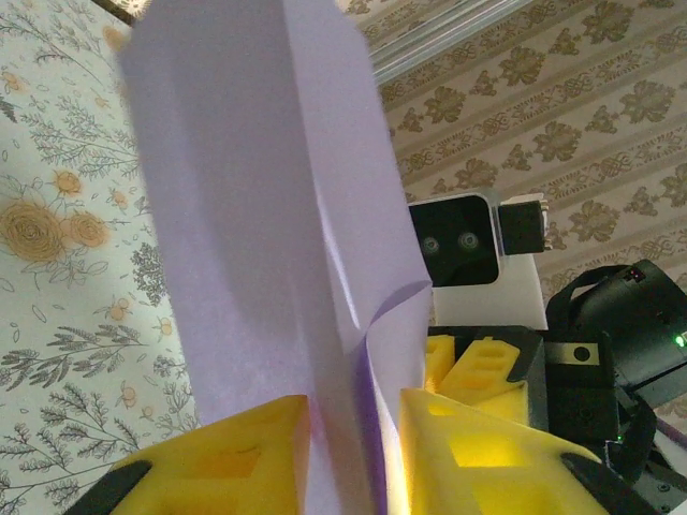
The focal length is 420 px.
> Less than 40 cm between the lens and pixel 670,54? Yes or no?
no
> Less than 20 cm between the lens and pixel 30,77? Yes or no?
no
> Less than 24 cm between the lens and pixel 390,445? Yes or no?
yes
> Less than 35 cm between the lens and pixel 85,341? Yes or no?
yes
> Less than 40 cm between the lens and pixel 44,427? Yes or no?
yes
> Less than 40 cm between the lens and pixel 50,484? Yes or no?
yes
